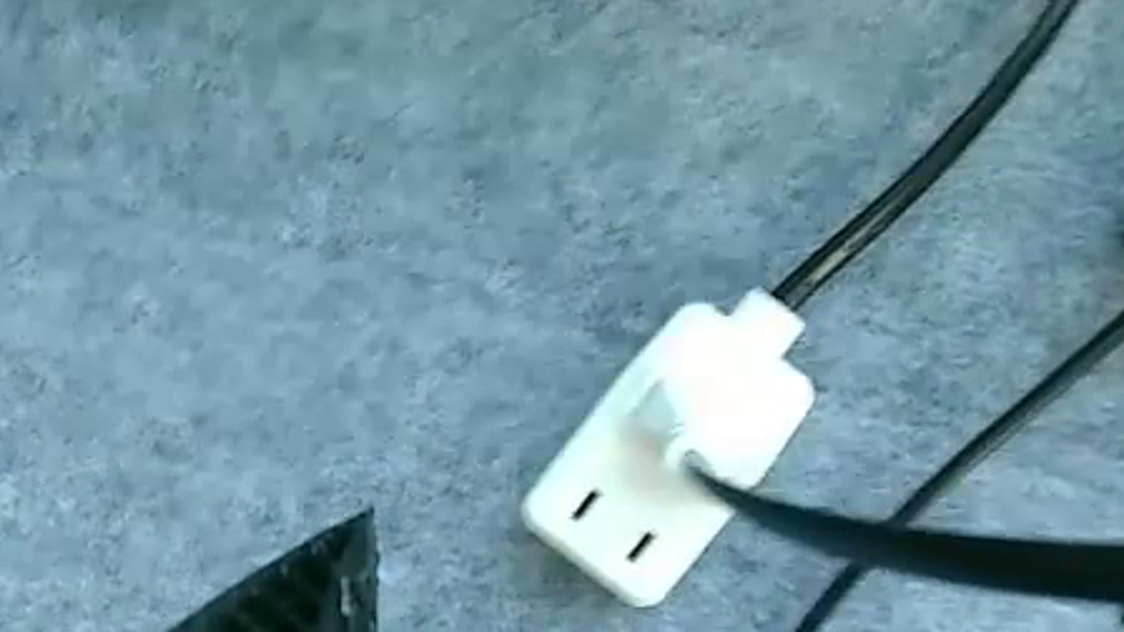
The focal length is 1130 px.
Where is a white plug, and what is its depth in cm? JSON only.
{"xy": [713, 389], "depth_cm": 18.9}
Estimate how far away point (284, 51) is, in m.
0.222
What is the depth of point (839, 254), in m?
0.201
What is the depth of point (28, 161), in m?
0.235
